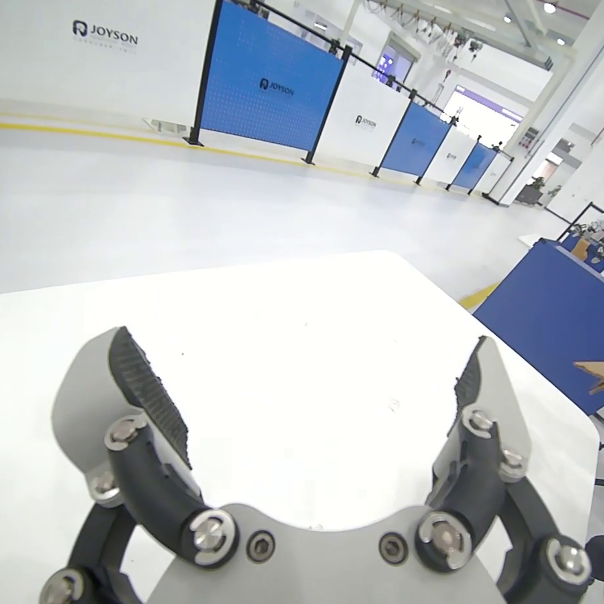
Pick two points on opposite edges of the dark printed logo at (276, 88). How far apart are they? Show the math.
Actual size ≈ 32.4 cm
Edges: (259, 81), (292, 95)
Size in pixels = √((292 - 259)² + (95 - 81)²) = 36 px
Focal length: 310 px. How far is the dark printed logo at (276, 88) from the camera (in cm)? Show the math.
Distance from the camera = focal length × actual size / size in pixels = 310 × 32.4 / 36 = 279.0 cm
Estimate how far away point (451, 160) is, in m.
5.159
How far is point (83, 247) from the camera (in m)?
1.276
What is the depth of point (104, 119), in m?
2.153
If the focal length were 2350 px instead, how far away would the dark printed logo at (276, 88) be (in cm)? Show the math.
Distance from the camera = focal length × actual size / size in pixels = 2350 × 32.4 / 36 = 2115.0 cm
